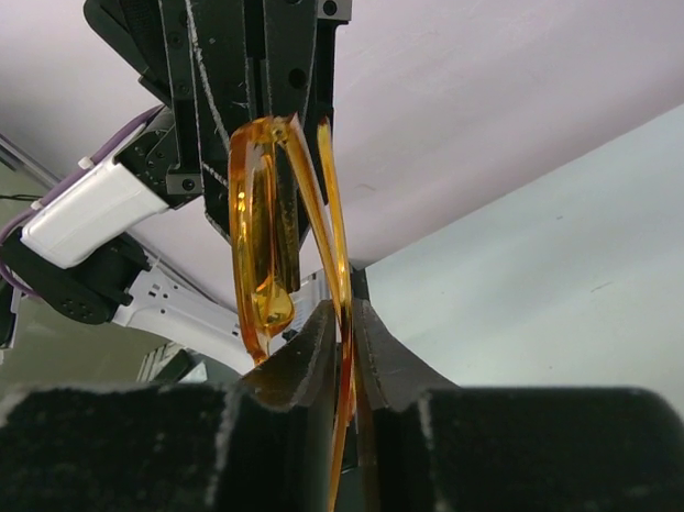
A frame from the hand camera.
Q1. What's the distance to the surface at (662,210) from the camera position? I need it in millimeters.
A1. 546 mm.

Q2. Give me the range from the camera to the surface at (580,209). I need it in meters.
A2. 0.622 m.

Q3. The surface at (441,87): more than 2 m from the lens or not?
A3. No.

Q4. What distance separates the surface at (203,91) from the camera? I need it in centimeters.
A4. 17.7 cm.

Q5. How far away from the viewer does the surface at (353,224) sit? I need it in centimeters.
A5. 81.5 cm.

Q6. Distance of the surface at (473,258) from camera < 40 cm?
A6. No.

